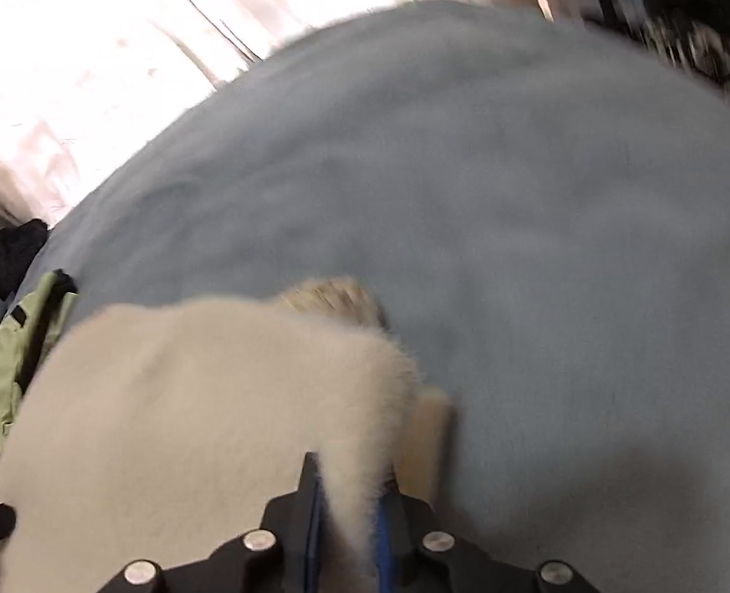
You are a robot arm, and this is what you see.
Question: Judging from the image, how far is the fleece at (192,411) from the spot at pixel (436,174)?
(1) 42.7 cm (2) 9.4 cm (3) 90.7 cm (4) 20.1 cm
Answer: 4

Question: What depth would a depth sensor at the camera report for the fleece at (192,411)?
(1) 31.3 cm (2) 14.3 cm
Answer: 2

Question: Which is closest to the camera between the spot at pixel (229,328) and the spot at pixel (478,531)?
(1) the spot at pixel (478,531) (2) the spot at pixel (229,328)
Answer: 1

Question: is the spot at pixel (391,150) closer than 46 cm to the camera
(1) No (2) Yes
Answer: 2

Question: please estimate depth for the spot at pixel (78,258)
(1) 54.8 cm (2) 116.1 cm (3) 25.9 cm
Answer: 1

